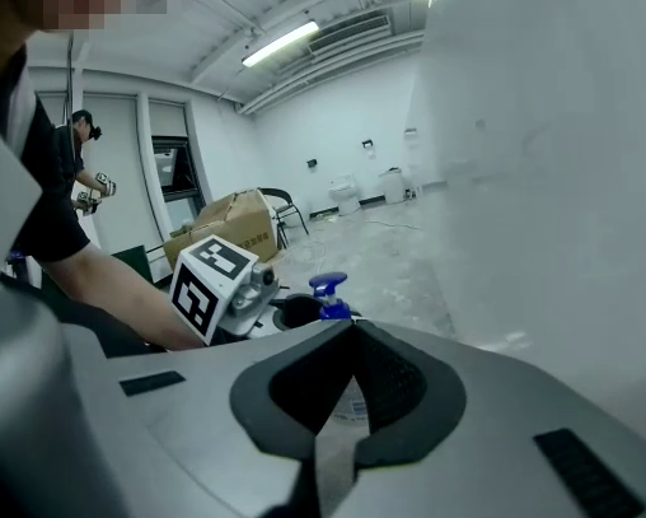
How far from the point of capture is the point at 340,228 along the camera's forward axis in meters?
2.093

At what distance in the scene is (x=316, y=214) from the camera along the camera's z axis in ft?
12.747

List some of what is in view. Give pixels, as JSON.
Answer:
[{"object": "blue pump", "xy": [327, 288]}]

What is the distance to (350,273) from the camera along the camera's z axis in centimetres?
99.2

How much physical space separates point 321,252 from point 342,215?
162.5 cm

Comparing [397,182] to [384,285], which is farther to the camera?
[397,182]

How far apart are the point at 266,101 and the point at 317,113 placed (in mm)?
1059

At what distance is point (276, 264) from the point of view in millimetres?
1568

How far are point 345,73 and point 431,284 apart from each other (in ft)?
12.392

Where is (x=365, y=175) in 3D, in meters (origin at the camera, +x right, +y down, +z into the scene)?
(0.752, -1.516, 3.162)

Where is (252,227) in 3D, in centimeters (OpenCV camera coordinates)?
(-60.4, -25.6, 158.8)

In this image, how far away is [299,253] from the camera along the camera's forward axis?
1657 mm

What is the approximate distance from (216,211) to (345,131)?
268.2cm

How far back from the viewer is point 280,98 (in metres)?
2.990

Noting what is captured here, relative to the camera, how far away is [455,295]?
1.321 ft

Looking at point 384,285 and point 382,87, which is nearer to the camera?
point 384,285

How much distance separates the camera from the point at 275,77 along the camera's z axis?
103.96 inches

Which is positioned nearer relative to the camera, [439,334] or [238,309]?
[238,309]
